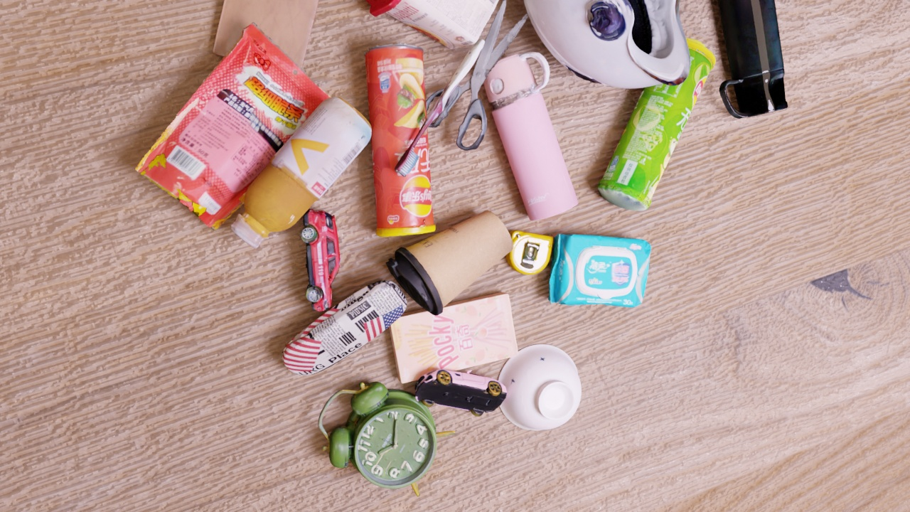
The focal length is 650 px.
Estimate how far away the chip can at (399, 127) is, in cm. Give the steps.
Edges: (393, 45), (405, 235)
True size across the view ≈ 22.4 cm
Apparent size = √((405 − 393)² + (235 − 45)²) = 190 px
Distance from the camera = focal length × true size ÷ apparent size = 650 × 22.4 ÷ 190 = 76.6 cm
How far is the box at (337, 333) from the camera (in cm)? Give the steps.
Edges: (286, 368), (401, 290)
True size across the view ≈ 16.5 cm
Apparent size = √((401 − 286)² + (368 − 290)²) = 139 px
Distance from the camera = focal length × true size ÷ apparent size = 650 × 16.5 ÷ 139 = 77.2 cm
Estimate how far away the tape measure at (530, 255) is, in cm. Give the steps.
Edges: (508, 253), (550, 261)
True size across the view ≈ 5.4 cm
Apparent size = √((550 − 508)² + (261 − 253)²) = 43 px
Distance from the camera = focal length × true size ÷ apparent size = 650 × 5.4 ÷ 43 = 81.6 cm
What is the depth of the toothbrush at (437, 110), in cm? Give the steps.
Edges: (483, 40), (399, 175)
True size across the view ≈ 18.0 cm
Apparent size = √((483 − 399)² + (175 − 40)²) = 159 px
Distance from the camera = focal length × true size ÷ apparent size = 650 × 18.0 ÷ 159 = 73.6 cm
